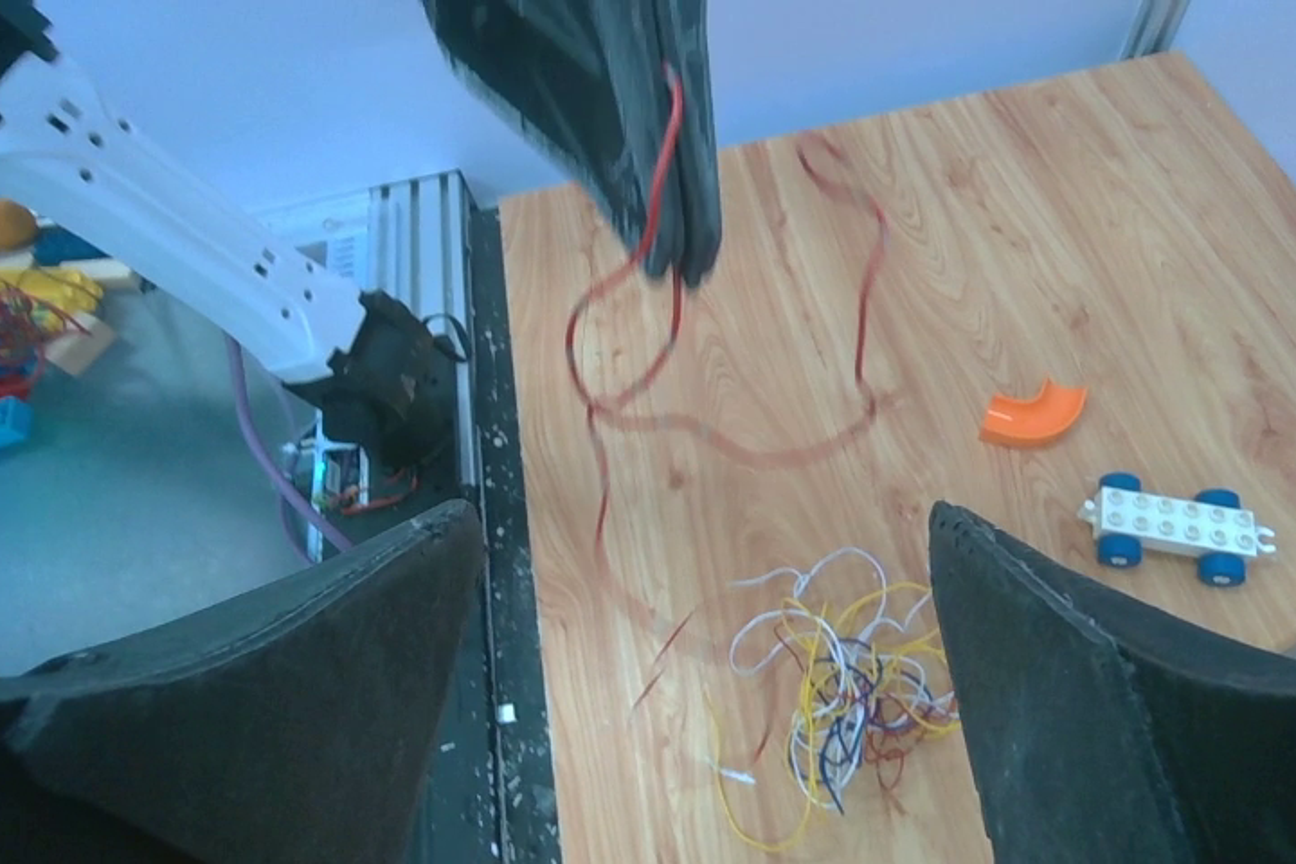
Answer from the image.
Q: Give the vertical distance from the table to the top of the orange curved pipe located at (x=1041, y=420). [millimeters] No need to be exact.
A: About 16 mm
